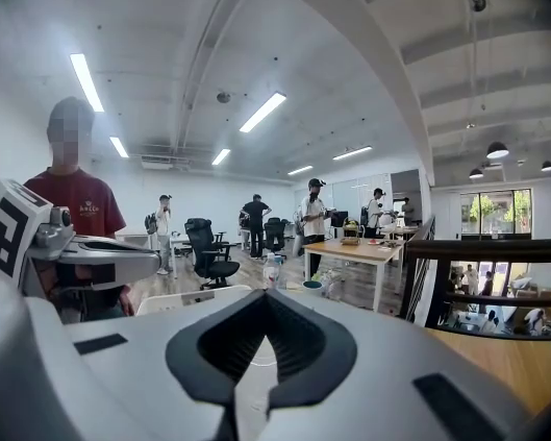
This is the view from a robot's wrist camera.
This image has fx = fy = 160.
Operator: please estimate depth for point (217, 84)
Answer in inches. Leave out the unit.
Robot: 86
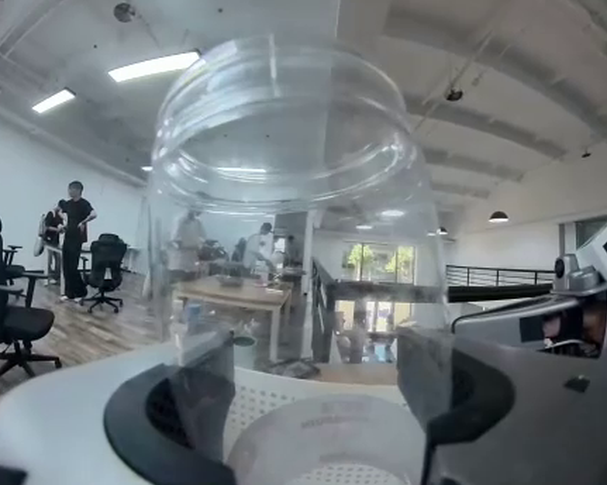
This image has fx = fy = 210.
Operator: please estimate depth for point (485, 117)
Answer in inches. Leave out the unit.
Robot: 107
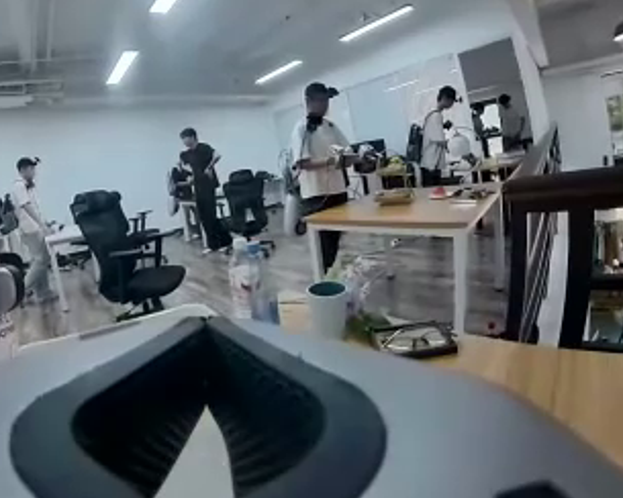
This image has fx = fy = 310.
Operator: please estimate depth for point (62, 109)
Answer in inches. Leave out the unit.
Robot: 138
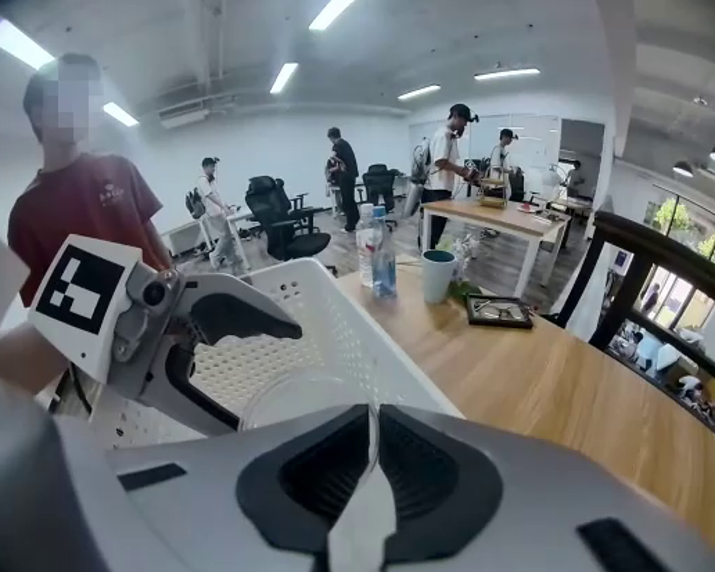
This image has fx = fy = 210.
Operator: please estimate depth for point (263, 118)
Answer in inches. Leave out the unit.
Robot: 146
